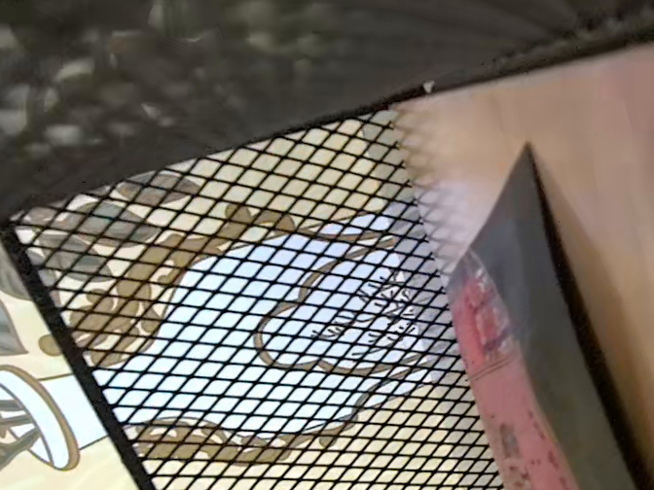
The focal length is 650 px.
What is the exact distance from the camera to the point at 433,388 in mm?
456

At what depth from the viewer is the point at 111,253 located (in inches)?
15.57

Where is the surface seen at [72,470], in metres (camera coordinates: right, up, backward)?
(-0.133, -0.122, -0.436)

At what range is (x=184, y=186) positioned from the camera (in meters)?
0.387

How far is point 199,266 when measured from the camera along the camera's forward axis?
40.4cm

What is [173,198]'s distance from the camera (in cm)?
38.9

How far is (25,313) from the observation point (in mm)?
400

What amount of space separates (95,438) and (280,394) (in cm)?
9.7

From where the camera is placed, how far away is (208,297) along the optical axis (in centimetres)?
41.0

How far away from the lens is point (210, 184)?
1.274 ft

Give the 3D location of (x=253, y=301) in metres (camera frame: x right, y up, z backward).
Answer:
(-0.036, -0.032, -0.414)

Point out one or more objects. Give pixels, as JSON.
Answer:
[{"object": "black-and-red foil sachet", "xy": [538, 415]}]

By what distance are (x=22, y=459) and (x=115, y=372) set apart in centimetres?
6.5
